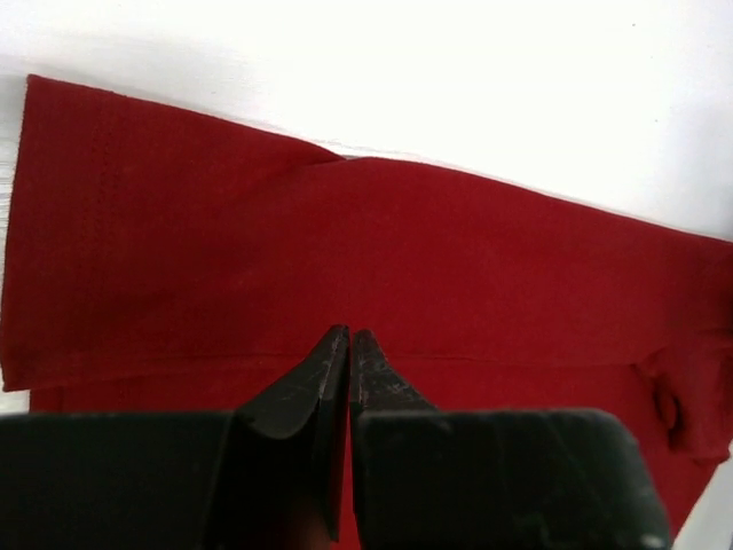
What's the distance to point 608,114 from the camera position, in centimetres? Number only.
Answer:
26.2
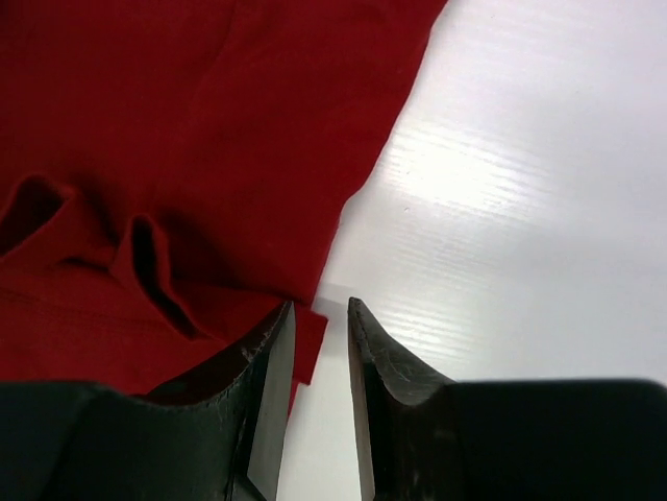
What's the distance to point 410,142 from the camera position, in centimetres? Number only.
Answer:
19.5
